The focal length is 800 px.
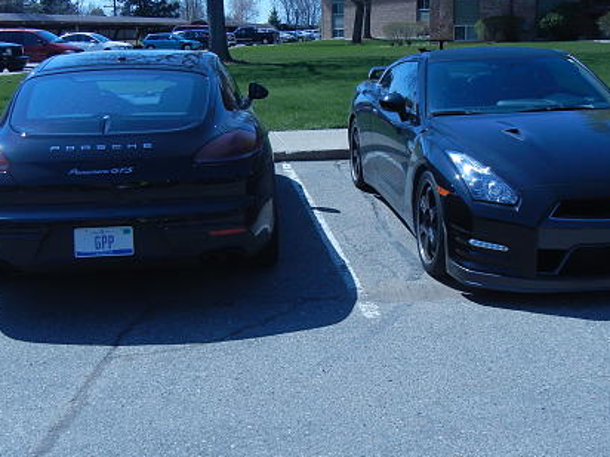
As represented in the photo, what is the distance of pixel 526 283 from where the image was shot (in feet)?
14.7

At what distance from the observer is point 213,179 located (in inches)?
181

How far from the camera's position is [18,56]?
3024 cm

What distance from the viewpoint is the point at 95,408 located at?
11.8 feet

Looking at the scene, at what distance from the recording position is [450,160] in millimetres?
4930

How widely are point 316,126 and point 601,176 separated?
7.85 meters

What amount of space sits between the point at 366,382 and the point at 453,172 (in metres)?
1.63

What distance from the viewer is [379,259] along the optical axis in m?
5.74

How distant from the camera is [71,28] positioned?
67243 mm

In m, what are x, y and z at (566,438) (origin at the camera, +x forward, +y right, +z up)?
(3.17, 1.03, -0.83)

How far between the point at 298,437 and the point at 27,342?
188 cm

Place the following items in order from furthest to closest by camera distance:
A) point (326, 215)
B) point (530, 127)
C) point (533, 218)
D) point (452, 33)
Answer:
point (452, 33), point (326, 215), point (530, 127), point (533, 218)

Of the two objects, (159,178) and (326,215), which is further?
(326,215)

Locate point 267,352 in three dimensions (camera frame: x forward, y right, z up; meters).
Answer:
(4.14, -0.19, -0.64)

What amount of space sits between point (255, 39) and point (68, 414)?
6512cm

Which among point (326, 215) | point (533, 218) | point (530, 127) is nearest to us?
point (533, 218)

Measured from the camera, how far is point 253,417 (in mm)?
3444

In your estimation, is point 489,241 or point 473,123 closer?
point 489,241

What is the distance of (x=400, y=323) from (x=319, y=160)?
18.3 ft

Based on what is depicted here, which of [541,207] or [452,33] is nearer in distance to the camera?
[541,207]

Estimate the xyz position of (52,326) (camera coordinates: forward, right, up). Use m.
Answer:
(4.65, -1.45, -0.56)

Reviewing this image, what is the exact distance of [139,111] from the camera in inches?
201

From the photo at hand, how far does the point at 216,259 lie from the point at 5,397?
1436mm
